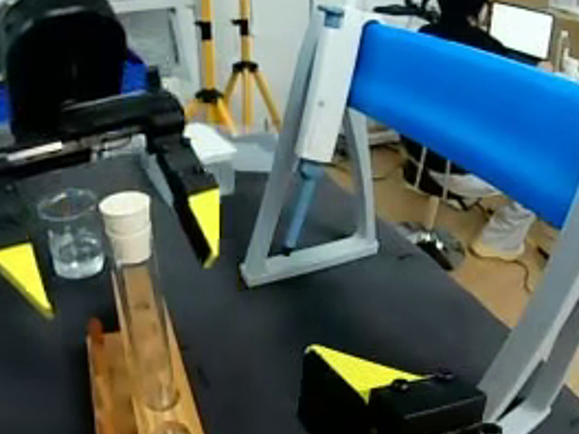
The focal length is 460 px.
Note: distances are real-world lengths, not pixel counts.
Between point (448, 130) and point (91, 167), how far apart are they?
24.04 inches

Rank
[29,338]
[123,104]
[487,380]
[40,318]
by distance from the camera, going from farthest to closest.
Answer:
[40,318]
[29,338]
[123,104]
[487,380]

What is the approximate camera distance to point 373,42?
329 mm

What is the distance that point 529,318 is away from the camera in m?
0.212

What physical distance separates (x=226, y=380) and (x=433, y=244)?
165.7 cm

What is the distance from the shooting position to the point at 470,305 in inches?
18.39

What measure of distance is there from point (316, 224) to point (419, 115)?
1.035 feet

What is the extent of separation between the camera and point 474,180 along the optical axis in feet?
5.009

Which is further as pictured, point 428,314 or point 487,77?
point 428,314

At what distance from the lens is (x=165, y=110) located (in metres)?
0.262

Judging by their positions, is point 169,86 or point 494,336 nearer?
point 494,336

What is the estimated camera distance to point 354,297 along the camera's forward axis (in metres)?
0.475

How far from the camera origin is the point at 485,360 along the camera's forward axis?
1.314 feet

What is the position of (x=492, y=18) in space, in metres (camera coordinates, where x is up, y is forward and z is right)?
(0.890, 1.945, 1.047)

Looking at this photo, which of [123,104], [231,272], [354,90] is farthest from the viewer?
[231,272]

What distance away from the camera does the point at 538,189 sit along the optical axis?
22.0cm

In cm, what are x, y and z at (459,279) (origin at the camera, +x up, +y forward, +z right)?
(-25.3, 180.5, 71.2)

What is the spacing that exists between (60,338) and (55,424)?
101mm

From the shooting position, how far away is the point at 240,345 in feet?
1.338

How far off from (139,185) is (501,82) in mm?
551

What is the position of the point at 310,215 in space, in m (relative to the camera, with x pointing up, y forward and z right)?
(0.001, 0.612, 0.028)

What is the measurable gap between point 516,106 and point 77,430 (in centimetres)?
36.8

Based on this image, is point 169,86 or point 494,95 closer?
point 494,95
